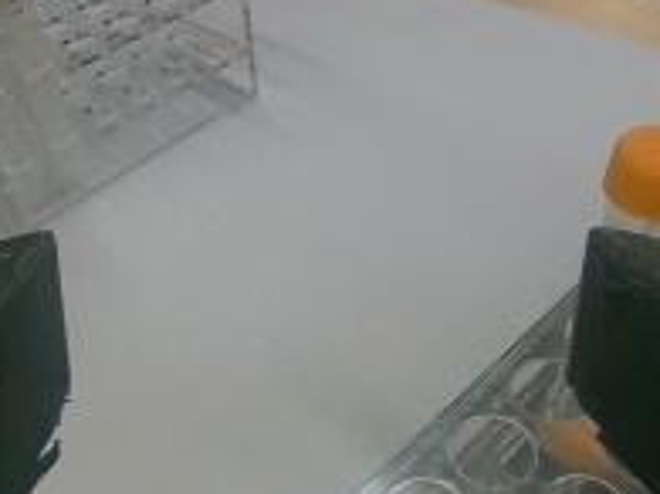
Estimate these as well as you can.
[request] Depth-wise, which is further back, the spot at pixel 279,93 or the spot at pixel 79,103?
[reply] The spot at pixel 279,93
[request] Depth-wise, which is further back, the spot at pixel 651,468 or the spot at pixel 357,187?
[reply] The spot at pixel 357,187
[request] Depth-wise, which is further back, the spot at pixel 428,184 or the spot at pixel 235,387?
[reply] The spot at pixel 428,184
[request] Give the depth of the spot at pixel 99,55 relative to the camera.
[reply] About 327 millimetres
[request] distance from the spot at pixel 79,103 to the spot at pixel 651,468?
[reply] About 332 millimetres
